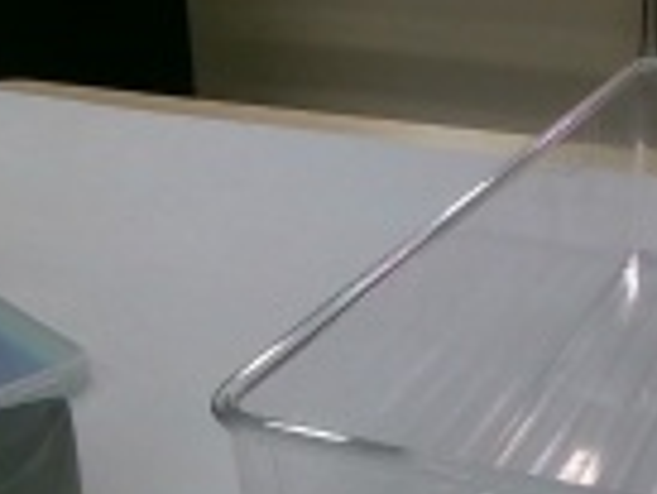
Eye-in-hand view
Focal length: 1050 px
Operator: What is the depth value of the point at (x=213, y=155), in cm?
Robot: 53.7 centimeters.
Operator: What's the depth to the point at (x=635, y=199), in cm?
Robot: Maybe 36.4 centimeters.
Operator: the point at (x=611, y=472) or the point at (x=606, y=366) nearer to camera
Robot: It looks like the point at (x=611, y=472) is nearer.
Operator: Please estimate how far the point at (x=222, y=184) lies from the point at (x=419, y=410). I need it in cm.
Robot: Around 28.2 centimeters.
Operator: Compare the depth of the point at (x=261, y=26) and the point at (x=419, y=410). Which is farther?
Robot: The point at (x=261, y=26), it's more distant.
Operator: Camera-to-point at (x=222, y=184) range, in cm?
Robot: 49.6 centimeters from the camera.
